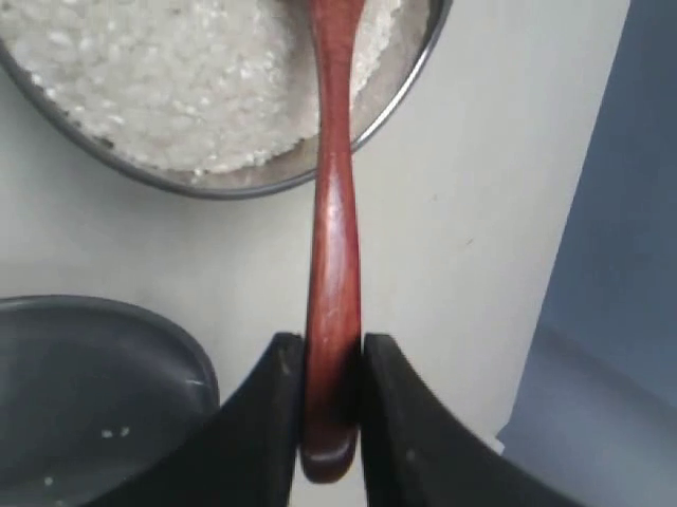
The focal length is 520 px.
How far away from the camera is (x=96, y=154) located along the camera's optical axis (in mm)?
112

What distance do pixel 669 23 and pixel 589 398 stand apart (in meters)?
0.672

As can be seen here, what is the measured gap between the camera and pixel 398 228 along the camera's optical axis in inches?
12.93

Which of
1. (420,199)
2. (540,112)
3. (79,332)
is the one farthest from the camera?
(540,112)

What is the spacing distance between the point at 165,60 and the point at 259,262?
149 mm

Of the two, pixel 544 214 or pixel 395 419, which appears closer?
pixel 395 419

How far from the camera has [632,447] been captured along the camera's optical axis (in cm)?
94.3

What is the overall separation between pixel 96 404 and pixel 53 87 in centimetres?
16.3

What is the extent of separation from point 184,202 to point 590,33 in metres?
0.331

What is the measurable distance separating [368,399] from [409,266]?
265 millimetres

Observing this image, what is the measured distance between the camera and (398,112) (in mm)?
277

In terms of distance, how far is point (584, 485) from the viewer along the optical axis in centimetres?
102.8

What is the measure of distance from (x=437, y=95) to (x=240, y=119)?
18.1 cm

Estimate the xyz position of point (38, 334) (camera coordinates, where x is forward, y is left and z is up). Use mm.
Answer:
(185, 105, -36)

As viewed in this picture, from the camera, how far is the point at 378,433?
0.298 feet

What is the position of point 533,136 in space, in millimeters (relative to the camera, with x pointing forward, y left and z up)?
(399, -149, 73)

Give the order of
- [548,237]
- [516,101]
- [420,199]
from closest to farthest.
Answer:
[420,199], [516,101], [548,237]

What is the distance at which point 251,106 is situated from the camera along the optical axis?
14.1cm

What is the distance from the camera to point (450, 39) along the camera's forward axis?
0.280m

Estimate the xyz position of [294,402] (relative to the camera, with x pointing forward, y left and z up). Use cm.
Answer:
(9.2, 0.8, -3.0)

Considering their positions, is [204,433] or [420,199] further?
[420,199]

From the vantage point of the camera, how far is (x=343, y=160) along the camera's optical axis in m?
0.116

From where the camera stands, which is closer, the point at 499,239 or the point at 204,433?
the point at 204,433
